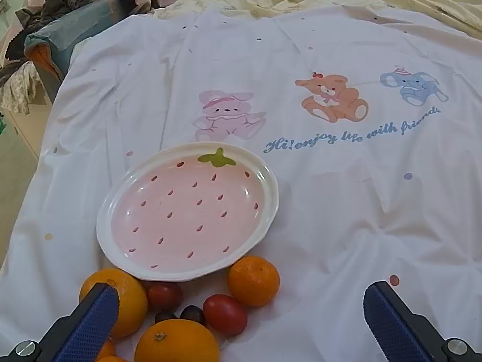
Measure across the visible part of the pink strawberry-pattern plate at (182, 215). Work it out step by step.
Real span ≈ 19.6 cm
Opposite edges: (100, 244), (275, 178)
Span in the image = √((275 - 100)² + (244 - 178)²) = 187 px
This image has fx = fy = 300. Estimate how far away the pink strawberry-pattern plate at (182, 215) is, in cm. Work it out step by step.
Depth = focal length · real span / span in the image = 300 · 19.6 / 187 = 31.4 cm
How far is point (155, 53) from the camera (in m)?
0.657
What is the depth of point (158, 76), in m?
0.557
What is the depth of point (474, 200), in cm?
25.7
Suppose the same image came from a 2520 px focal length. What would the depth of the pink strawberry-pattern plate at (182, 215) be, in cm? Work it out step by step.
Depth = focal length · real span / span in the image = 2520 · 19.6 / 187 = 264.1 cm
